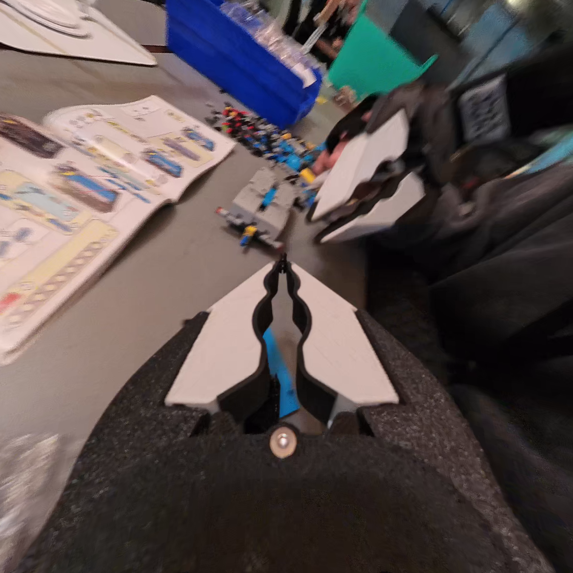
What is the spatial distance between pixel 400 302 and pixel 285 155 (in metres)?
0.335

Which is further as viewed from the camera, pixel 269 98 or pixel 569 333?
pixel 269 98

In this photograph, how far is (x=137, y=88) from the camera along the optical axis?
34.0 cm

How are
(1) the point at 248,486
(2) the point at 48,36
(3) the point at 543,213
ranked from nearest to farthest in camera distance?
(1) the point at 248,486 < (3) the point at 543,213 < (2) the point at 48,36

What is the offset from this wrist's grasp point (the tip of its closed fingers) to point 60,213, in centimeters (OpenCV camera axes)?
(-16.6, -3.9, 2.3)

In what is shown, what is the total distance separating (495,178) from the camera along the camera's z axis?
1.066 m

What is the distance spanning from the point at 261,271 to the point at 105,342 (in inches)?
4.73

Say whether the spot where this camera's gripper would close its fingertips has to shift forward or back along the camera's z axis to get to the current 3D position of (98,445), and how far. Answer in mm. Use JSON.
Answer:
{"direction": "back", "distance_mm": 98}

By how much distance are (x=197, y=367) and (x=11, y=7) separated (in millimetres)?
531

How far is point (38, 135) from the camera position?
19.4cm

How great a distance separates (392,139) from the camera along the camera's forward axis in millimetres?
161

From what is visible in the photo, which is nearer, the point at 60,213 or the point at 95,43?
the point at 60,213

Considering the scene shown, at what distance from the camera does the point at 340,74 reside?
3.899 feet

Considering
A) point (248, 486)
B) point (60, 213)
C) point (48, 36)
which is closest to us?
point (248, 486)

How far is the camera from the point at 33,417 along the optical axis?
0.408ft

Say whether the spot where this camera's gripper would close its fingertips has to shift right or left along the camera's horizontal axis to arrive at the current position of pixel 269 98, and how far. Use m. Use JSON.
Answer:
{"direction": "left", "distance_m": 0.033}

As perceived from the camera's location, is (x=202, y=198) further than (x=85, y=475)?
Yes

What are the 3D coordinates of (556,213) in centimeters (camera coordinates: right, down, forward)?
(29.4, -7.9, 26.2)

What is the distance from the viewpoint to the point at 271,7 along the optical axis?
4.761 metres

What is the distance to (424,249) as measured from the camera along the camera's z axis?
1.170ft

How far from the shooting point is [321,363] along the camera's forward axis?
0.243 ft

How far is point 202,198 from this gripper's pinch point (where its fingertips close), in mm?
181

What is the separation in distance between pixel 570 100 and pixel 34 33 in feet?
1.726

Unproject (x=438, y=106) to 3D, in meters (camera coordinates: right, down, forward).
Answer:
(0.112, -0.132, 0.177)

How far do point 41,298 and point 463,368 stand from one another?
0.406m

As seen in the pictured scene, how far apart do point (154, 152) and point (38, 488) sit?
0.284 meters

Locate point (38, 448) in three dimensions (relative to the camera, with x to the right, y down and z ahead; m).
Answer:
(-0.124, 0.081, 0.119)
